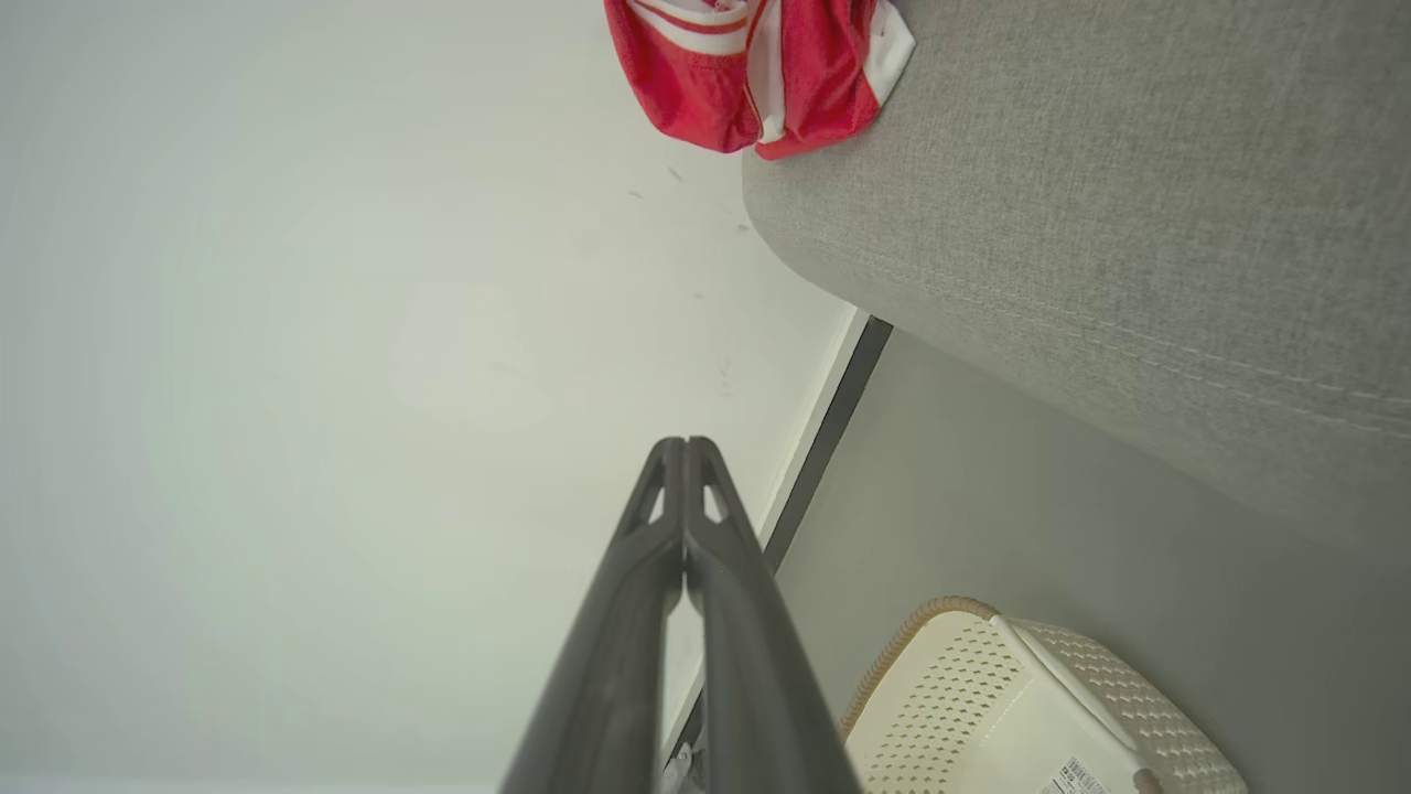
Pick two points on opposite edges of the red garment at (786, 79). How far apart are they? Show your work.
Actual span ≈ 12.1 cm
Opposite edges: (628, 79), (896, 79)
Apparent span = 896 − 628 = 268 px
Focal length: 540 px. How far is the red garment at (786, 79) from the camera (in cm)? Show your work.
Distance = focal length × actual span / apparent span = 540 × 12.1 / 268 = 24.4 cm
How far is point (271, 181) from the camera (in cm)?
49.8
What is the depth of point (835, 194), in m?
0.298
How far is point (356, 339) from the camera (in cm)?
58.6
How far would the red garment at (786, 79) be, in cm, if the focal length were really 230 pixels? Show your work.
Distance = focal length × actual span / apparent span = 230 × 12.1 / 268 = 10.4 cm
